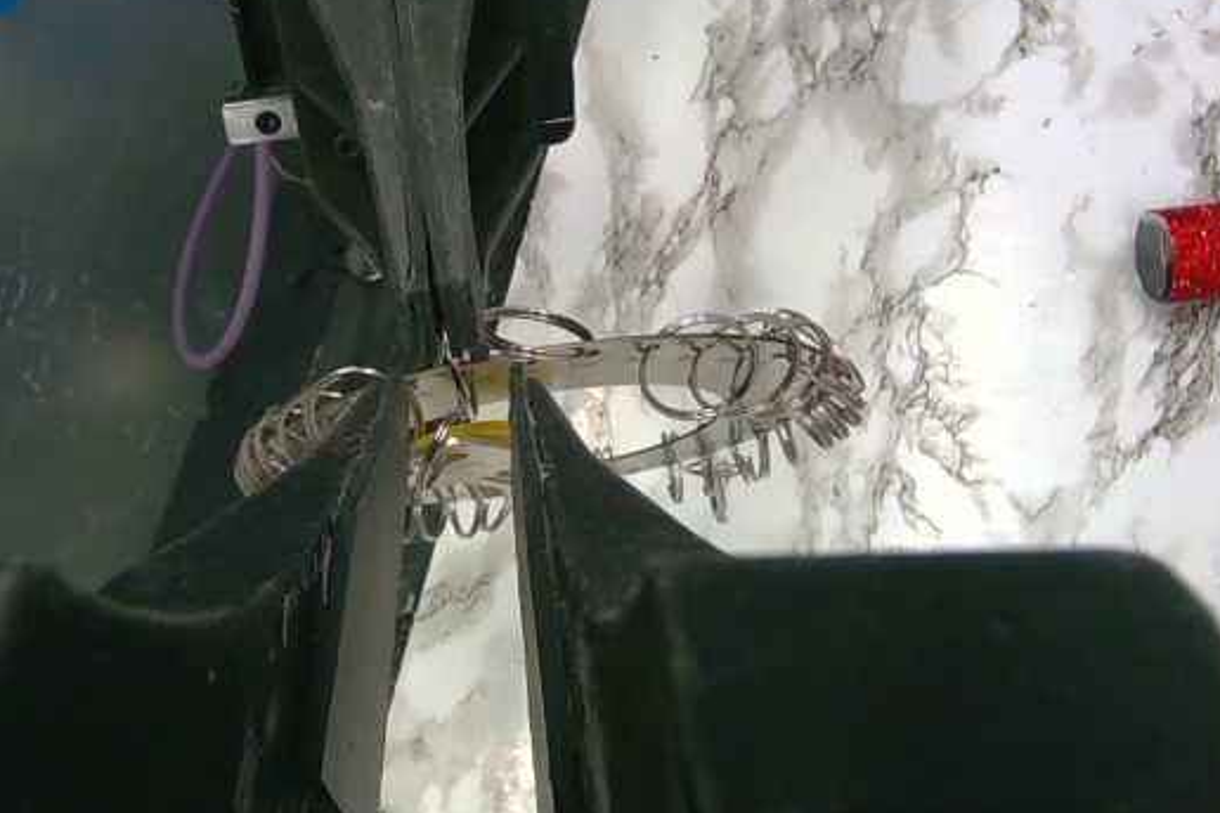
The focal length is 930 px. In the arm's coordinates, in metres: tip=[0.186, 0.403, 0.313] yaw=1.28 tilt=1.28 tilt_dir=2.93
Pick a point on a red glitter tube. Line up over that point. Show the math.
Red glitter tube: pixel (1190, 246)
Going straight down, the gripper lands at: (670, 563)
Error right in the picture: about 0.217 m
Error up in the picture: about 0.106 m
Picture right, in the arm's axes = (cos(yaw), sin(yaw)) = (cos(1.28), sin(1.28)) = (0.287, 0.958)
Picture up, in the arm's axes = (-sin(yaw), cos(yaw)) = (-0.958, 0.287)
Move = error right * picture right + error up * picture up = 0.217 * (0.287, 0.958) + 0.106 * (-0.958, 0.287) = (-0.039, 0.238) m
Goal = tip + move = (0.186, 0.403) + (-0.039, 0.238) = (0.147, 0.641) m
Length of the move = sqrt((-0.039)^2 + 0.238^2) = 0.241 m
Lined up before moving (within 0.02 m)? 0.241 >= 0.02, so no
